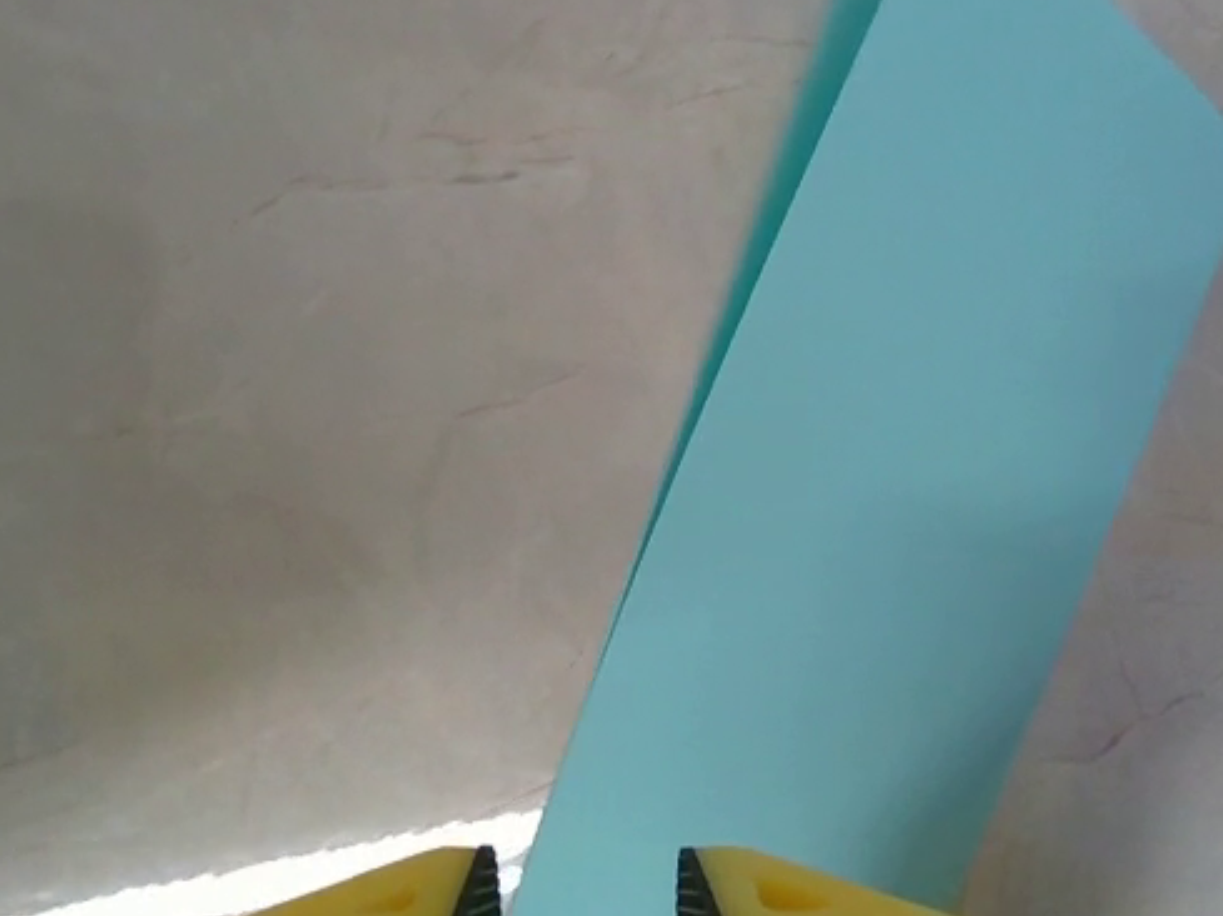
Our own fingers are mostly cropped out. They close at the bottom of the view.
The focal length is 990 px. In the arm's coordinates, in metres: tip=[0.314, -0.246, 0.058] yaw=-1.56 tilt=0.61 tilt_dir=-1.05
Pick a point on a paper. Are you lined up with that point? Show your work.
Paper: pixel (919, 474)
Spot straight below the gripper: (423, 754)
Gap right in the image: about 0.087 m
Gap up in the image: about 0.031 m
Image right, in the arm's axes = (cos(yaw), sin(yaw)) = (cos(-1.56), sin(-1.56)) = (0.011, -1.000)
Image up, in the arm's axes = (-sin(yaw), cos(yaw)) = (1.000, 0.011)
Move = gap right * image right + gap up * image up = 0.087 * (0.011, -1.000) + 0.031 * (1.000, 0.011) = (0.032, -0.087) m
Goal = tip + move = (0.314, -0.246) + (0.032, -0.087) = (0.346, -0.333) m
Distance to move = sqrt(0.032^2 + (-0.087)^2) = 0.093 m
Lined up (within 0.02 m)? 0.093 >= 0.02, so no
